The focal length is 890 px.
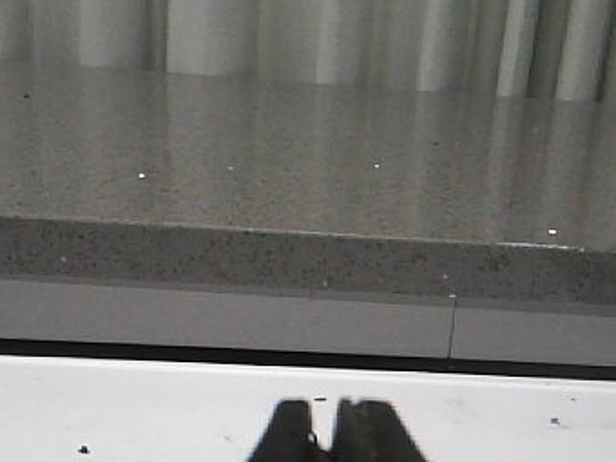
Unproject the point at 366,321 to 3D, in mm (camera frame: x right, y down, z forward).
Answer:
(40, 61, 596)

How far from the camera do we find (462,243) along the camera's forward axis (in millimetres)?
570

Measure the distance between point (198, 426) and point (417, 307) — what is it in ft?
0.552

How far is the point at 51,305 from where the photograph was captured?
590mm

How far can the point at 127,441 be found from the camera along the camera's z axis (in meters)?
0.499

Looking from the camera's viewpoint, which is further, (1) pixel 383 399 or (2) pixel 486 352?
(2) pixel 486 352

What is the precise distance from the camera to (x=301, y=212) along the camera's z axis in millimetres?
611

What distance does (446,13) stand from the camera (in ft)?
3.758

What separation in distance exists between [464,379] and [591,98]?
726mm

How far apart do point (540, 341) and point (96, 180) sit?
0.336m

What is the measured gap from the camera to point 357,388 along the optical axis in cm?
57.2

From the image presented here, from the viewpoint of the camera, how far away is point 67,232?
1.868 feet

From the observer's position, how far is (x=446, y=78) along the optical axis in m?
1.175

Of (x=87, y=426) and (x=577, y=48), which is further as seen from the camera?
(x=577, y=48)

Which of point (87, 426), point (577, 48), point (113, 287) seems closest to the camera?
point (87, 426)

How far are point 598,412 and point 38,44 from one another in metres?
0.877

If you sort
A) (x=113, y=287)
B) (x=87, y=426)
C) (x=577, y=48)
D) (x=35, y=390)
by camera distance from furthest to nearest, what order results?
(x=577, y=48)
(x=113, y=287)
(x=35, y=390)
(x=87, y=426)

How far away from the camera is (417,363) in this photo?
23.94 inches

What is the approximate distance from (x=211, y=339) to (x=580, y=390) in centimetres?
25.1

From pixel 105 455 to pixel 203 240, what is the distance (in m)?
0.151

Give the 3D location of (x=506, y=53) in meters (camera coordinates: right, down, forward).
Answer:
(0.262, -0.234, 1.172)

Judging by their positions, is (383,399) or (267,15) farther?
(267,15)

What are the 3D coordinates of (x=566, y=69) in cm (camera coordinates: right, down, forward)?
(34.6, -21.6, 118.7)
